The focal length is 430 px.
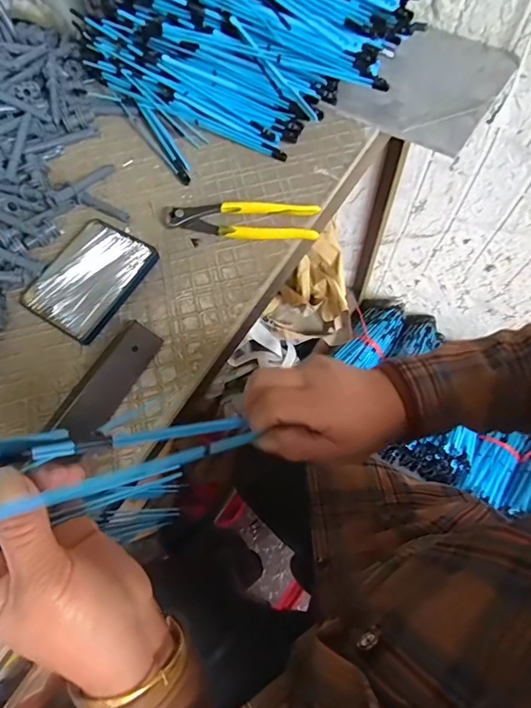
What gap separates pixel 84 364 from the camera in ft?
1.397

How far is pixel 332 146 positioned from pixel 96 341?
0.350 m

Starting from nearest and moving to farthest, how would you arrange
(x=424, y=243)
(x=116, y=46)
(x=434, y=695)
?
(x=434, y=695), (x=116, y=46), (x=424, y=243)

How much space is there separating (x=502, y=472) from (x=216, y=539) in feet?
2.125

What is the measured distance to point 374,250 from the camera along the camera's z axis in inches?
39.54

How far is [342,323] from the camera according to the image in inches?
39.34

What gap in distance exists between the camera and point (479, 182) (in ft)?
2.389

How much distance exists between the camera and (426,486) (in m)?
0.528

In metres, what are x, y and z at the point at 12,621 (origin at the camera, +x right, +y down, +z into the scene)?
(-0.118, 0.125, 0.195)

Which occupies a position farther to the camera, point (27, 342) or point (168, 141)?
point (168, 141)

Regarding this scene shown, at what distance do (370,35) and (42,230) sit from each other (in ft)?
1.299

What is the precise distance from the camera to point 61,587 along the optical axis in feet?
0.650

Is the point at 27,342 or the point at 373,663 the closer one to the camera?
the point at 373,663

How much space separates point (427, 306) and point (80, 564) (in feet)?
3.253

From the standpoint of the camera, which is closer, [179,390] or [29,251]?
[179,390]

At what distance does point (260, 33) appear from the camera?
48.0 cm

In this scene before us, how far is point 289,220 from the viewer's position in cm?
48.6

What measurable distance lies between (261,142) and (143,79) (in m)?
0.165

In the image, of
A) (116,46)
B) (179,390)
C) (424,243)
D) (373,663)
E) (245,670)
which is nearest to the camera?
(373,663)

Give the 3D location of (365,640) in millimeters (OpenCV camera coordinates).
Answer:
(61, 174, 256)

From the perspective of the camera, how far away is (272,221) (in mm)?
488

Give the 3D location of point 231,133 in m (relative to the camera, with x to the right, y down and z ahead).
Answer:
(-0.041, -0.267, 0.530)

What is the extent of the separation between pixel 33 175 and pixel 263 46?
299mm
